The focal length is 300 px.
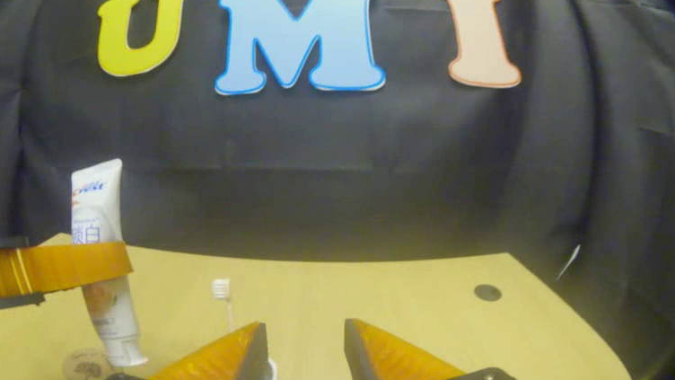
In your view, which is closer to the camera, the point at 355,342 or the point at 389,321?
the point at 355,342

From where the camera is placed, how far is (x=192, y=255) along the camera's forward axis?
535mm

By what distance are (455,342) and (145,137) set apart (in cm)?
75.4

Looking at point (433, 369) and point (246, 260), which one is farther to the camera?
point (246, 260)

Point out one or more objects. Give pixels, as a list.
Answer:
- toothbrush [221, 289]
- cup [267, 379]

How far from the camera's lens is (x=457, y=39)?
1.638ft

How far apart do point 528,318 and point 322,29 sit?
71.0 centimetres

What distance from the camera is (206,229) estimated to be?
2.006ft

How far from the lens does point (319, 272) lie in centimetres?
51.3

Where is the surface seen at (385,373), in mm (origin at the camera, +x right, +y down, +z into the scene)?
(21, 81, 91)

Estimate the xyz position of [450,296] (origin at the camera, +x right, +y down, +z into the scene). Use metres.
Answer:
(0.194, 0.199, 0.431)

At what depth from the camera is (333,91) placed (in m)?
0.548

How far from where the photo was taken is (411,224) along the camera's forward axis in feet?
1.997

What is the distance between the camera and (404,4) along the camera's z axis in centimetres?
49.3

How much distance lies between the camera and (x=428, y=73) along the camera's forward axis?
1.725ft

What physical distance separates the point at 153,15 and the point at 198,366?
805mm

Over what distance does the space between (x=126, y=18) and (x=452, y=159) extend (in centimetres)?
90.0

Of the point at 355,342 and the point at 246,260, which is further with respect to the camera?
the point at 246,260
